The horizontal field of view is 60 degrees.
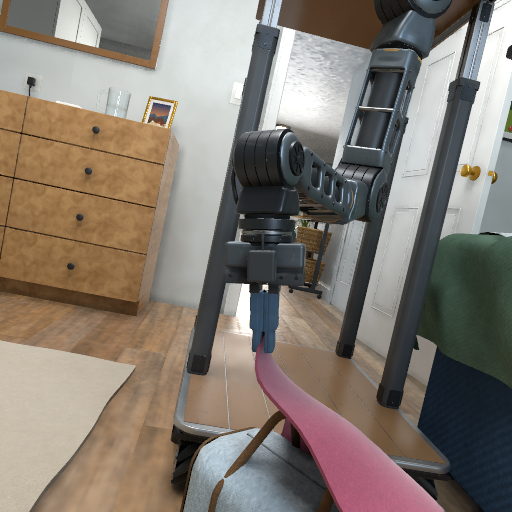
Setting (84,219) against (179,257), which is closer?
(84,219)

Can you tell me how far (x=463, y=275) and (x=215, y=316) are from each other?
63.6 cm

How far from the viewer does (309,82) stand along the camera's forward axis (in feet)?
17.323

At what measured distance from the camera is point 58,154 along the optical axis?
189.8 cm

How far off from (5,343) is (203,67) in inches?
67.02

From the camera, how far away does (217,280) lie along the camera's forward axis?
3.558 feet

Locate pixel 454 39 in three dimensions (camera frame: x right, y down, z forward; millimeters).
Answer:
(976, -1064, 2196)

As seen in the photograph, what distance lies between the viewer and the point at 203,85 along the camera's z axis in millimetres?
2397

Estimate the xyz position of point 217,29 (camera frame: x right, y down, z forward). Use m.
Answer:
(-0.205, -1.205, 2.378)

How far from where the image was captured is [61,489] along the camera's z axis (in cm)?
79.5

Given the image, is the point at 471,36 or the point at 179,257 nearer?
the point at 471,36

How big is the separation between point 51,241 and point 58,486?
1.331 meters

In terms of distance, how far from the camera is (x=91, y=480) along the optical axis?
837mm

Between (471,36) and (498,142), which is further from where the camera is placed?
(498,142)

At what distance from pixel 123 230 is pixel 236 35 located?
124.8cm

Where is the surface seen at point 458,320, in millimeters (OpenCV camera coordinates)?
(488, 155, 1077)

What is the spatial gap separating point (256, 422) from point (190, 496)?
0.330 m

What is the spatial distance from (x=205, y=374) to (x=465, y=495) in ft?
2.271

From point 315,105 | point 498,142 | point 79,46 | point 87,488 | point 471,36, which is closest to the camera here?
point 87,488

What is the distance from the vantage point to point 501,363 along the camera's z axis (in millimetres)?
941

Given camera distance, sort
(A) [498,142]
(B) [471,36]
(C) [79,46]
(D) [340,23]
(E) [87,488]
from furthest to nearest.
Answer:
(C) [79,46] → (A) [498,142] → (D) [340,23] → (B) [471,36] → (E) [87,488]

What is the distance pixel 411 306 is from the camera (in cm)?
113.5

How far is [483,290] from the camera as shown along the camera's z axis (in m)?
1.037
